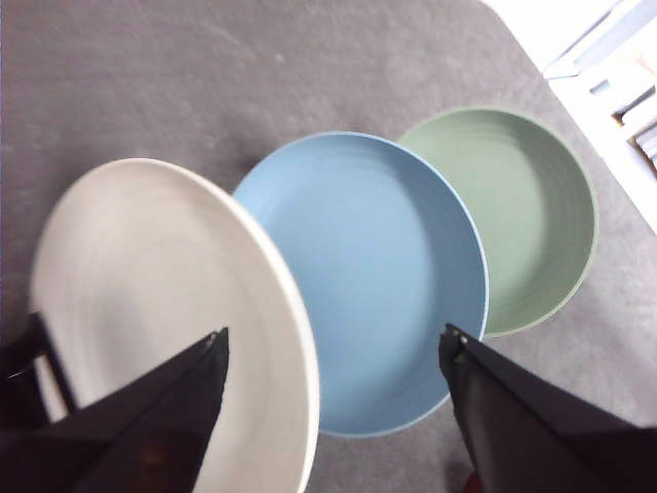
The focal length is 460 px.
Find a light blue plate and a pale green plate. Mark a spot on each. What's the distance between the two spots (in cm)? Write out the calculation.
Light blue plate: pixel (379, 277), depth ~ 32.4 cm
Pale green plate: pixel (513, 206), depth ~ 41.0 cm
Difference across the image ~ 13.8 cm
Depth difference = 41.0 - 32.4 = 8.6 cm
Total distance = sqrt(difference across the image**2 + depth difference**2) = sqrt(13.8**2 + 8.6**2) = 16.3 cm
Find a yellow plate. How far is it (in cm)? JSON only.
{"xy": [154, 308], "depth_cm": 26.5}
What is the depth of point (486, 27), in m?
0.868
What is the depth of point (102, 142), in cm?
40.1
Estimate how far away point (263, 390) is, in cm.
21.8
